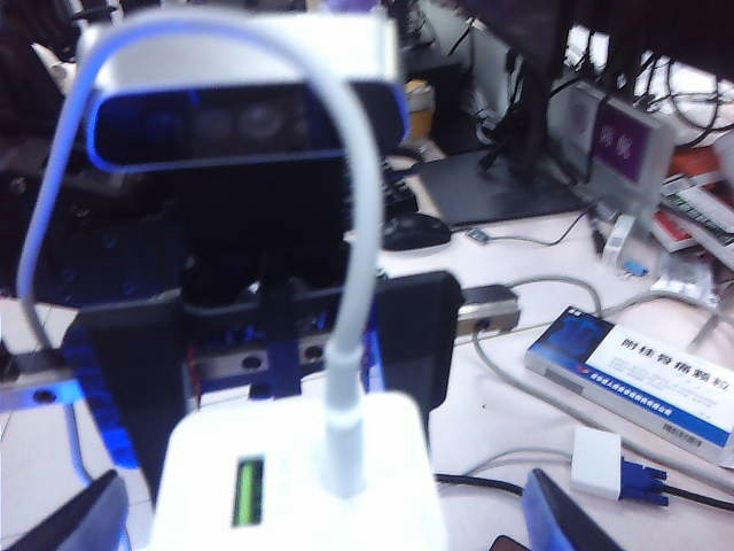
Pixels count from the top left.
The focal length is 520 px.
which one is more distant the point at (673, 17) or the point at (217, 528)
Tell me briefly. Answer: The point at (673, 17) is deeper.
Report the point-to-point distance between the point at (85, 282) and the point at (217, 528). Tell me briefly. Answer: It comes to 16.6 centimeters.
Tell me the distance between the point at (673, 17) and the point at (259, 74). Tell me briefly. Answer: Around 80.1 centimeters.
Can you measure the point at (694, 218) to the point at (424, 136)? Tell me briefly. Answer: I'd say 48.7 centimeters.
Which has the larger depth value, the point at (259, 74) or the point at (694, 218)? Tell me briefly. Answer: The point at (694, 218), I'd say.
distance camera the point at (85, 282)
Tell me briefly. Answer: Roughly 21.3 centimeters.
